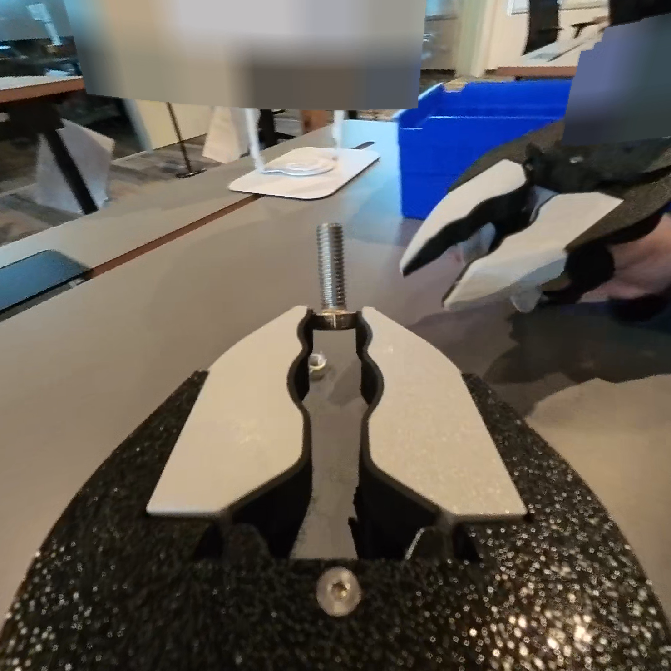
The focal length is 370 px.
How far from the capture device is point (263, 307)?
0.305 meters

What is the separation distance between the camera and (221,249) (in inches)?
15.42

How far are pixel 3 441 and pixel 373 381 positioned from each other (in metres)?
0.246

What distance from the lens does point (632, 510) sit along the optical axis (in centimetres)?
16.7

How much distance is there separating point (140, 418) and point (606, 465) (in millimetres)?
259

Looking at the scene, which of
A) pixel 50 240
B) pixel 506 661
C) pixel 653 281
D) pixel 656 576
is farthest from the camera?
pixel 50 240

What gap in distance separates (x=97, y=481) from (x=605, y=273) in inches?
9.55

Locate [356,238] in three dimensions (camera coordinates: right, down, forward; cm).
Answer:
(2.2, -10.4, 39.2)

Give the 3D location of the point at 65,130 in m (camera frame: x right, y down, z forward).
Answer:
(-1.305, -0.992, 1.758)

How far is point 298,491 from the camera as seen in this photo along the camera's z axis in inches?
2.84

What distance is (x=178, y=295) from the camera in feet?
1.072

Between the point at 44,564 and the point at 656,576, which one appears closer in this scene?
the point at 44,564

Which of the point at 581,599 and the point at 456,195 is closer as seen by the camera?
the point at 581,599

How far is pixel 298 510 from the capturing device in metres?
0.076

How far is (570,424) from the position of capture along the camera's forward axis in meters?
0.203

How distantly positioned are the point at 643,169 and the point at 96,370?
1.125ft

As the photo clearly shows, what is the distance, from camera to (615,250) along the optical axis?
0.677 ft

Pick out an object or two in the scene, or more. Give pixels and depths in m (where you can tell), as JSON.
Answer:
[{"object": "grey table", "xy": [40, 372], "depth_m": 0.260}, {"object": "blue bin", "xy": [483, 122], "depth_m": 0.322}, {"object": "steel bolt", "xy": [331, 266], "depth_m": 0.124}, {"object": "small nut", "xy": [317, 362]}]
